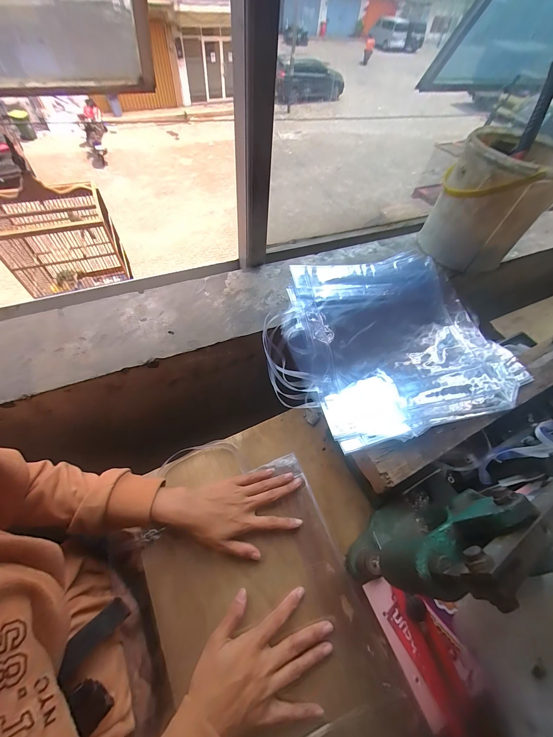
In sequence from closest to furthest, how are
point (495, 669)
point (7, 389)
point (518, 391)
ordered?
point (495, 669) → point (7, 389) → point (518, 391)

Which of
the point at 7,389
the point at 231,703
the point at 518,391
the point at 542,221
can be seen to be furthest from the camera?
the point at 542,221

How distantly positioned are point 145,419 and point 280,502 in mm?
282

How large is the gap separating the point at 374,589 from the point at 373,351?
0.325 metres

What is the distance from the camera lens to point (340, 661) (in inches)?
12.86

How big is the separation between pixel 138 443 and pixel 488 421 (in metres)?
0.591

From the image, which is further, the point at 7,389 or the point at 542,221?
the point at 542,221

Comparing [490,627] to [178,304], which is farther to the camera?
[178,304]

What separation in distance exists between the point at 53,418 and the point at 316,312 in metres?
0.433

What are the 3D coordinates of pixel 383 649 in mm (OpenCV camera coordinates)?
(126, 331, 331)

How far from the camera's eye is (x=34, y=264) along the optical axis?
99.0 cm

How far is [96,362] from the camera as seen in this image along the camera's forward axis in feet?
1.307

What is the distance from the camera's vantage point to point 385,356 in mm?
469

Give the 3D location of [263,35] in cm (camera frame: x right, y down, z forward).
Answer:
(-1.4, -34.2, 28.8)

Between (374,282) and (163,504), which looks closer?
(163,504)

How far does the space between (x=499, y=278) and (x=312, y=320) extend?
52.3 cm

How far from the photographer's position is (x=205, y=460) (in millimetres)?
435

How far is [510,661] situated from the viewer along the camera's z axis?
243 millimetres

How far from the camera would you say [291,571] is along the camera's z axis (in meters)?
0.371

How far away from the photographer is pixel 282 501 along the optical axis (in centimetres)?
41.1

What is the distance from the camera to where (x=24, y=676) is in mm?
193

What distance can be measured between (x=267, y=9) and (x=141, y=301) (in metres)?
0.375

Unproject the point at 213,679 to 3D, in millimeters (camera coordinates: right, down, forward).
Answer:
(-65, 320, 289)
